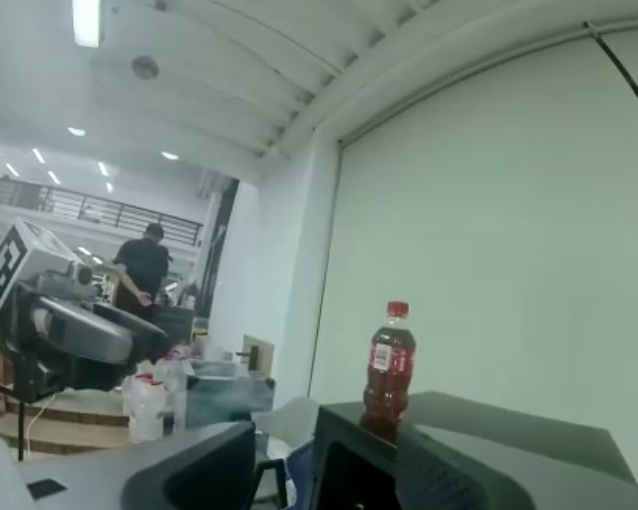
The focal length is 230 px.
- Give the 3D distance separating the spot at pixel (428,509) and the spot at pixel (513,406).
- 0.823 meters
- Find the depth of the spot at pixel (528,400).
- 0.481 meters
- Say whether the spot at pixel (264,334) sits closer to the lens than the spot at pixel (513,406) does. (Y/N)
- N
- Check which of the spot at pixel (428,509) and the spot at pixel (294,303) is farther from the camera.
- The spot at pixel (294,303)
